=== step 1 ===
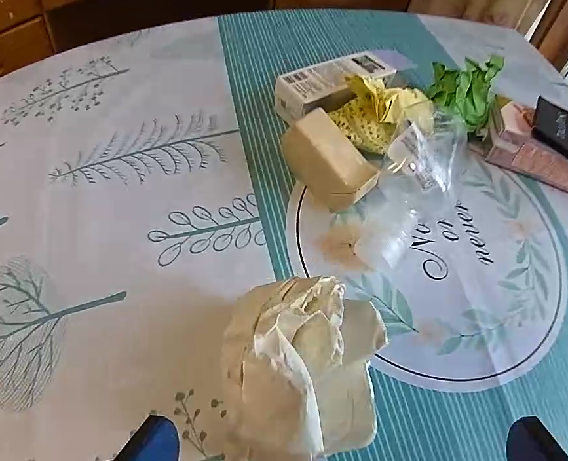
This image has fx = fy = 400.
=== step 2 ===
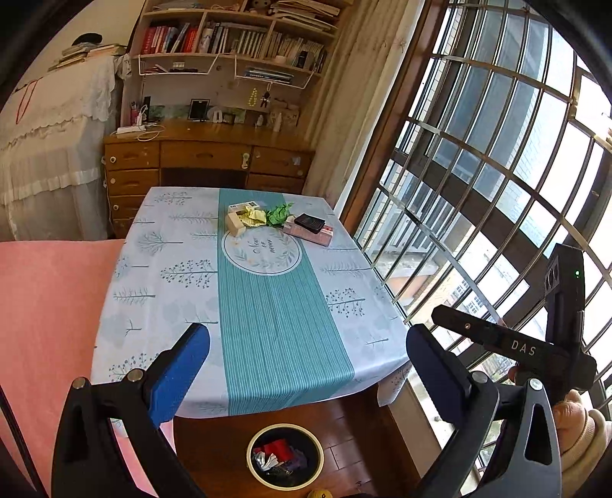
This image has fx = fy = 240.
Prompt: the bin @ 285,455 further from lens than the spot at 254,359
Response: yep

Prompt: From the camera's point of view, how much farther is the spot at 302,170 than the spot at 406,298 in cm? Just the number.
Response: 28.1

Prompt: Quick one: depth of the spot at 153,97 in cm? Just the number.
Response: 101.6

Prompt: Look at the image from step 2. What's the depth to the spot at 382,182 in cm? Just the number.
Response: 112.6

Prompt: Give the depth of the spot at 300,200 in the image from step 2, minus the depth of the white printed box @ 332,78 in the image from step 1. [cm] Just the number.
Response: 57.4

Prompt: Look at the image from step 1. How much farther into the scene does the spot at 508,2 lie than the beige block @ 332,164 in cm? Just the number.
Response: 35.3

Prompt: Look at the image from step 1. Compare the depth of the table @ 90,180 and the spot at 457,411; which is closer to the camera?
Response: spot at 457,411

